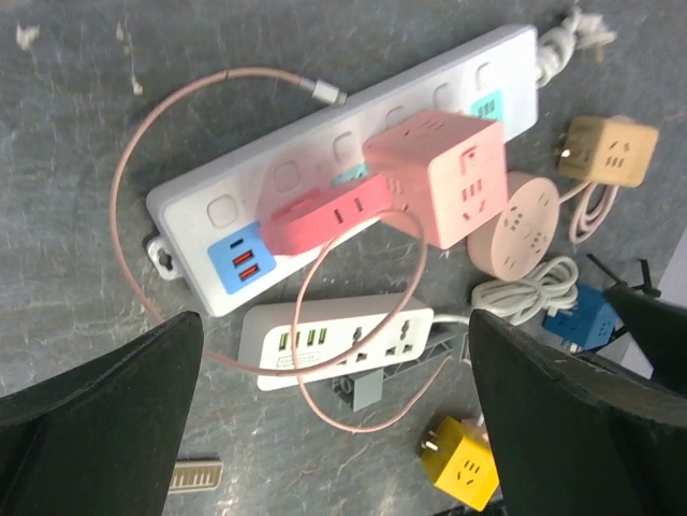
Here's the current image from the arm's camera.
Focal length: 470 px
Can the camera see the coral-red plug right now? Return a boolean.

True

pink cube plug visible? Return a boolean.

True

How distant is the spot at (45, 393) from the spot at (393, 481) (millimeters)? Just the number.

485

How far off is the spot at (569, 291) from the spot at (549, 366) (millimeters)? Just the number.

480

